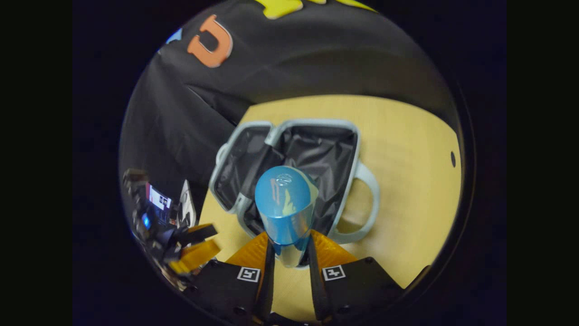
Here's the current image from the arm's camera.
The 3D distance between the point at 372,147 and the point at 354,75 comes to 23.5 centimetres.
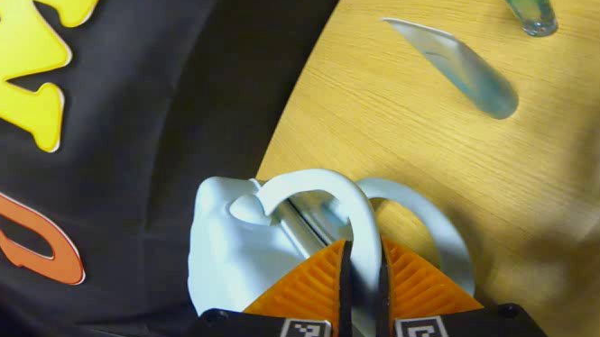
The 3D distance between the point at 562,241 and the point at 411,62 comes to 25.2 centimetres.
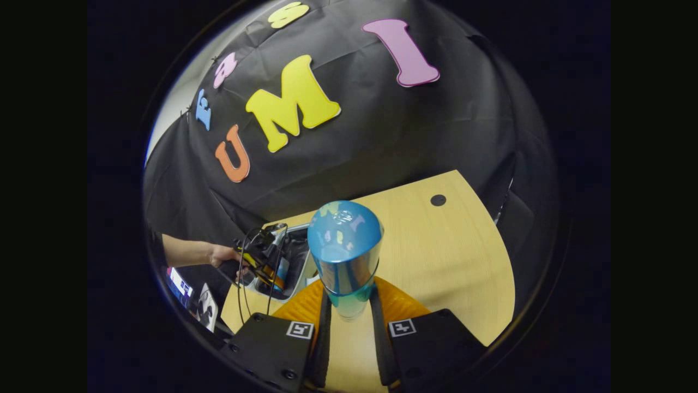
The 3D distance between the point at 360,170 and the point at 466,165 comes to 38.6 centimetres.
